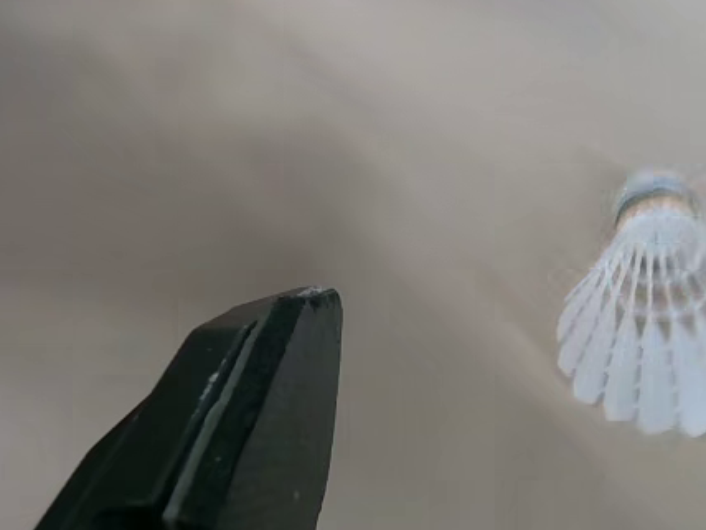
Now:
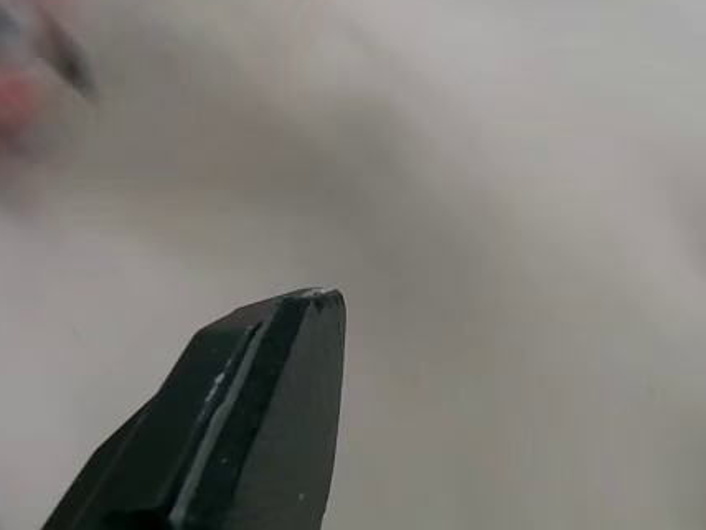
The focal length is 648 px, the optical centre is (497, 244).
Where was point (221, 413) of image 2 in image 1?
on the gripper
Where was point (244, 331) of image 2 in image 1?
on the gripper
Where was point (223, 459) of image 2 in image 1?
on the gripper
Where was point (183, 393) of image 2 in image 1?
on the gripper
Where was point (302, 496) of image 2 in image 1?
on the gripper
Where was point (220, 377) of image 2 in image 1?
on the gripper
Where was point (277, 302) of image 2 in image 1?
on the gripper
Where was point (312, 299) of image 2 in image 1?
on the gripper
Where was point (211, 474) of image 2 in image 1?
on the gripper
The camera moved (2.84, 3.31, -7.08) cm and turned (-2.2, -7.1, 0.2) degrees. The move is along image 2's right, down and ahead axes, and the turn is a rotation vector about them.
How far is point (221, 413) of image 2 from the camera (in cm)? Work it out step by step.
Same point in image 1: it moves with the camera, so can't triangulate
Depth by eye ≈ 6.2 cm
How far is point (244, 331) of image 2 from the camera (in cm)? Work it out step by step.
Same point in image 1: it moves with the camera, so can't triangulate
Depth by eye ≈ 7.3 cm
